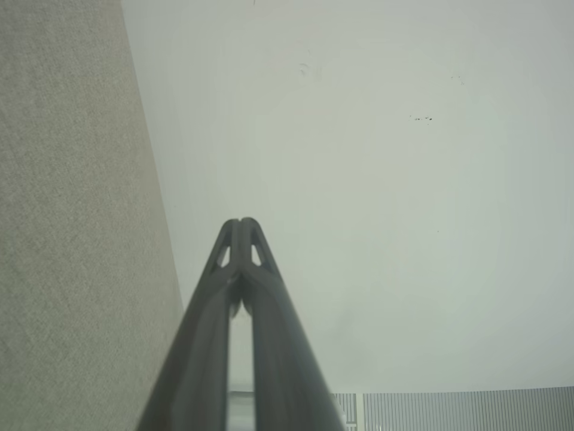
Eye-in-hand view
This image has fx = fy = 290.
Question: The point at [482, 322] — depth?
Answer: It's roughly 100.3 cm from the lens.

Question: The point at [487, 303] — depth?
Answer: It's roughly 97.8 cm from the lens.

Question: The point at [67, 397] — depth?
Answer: It's roughly 19.9 cm from the lens.

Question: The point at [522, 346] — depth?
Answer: It's roughly 106.0 cm from the lens.

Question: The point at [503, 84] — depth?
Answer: It's roughly 61.9 cm from the lens.

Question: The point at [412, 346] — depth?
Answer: It's roughly 105.1 cm from the lens.

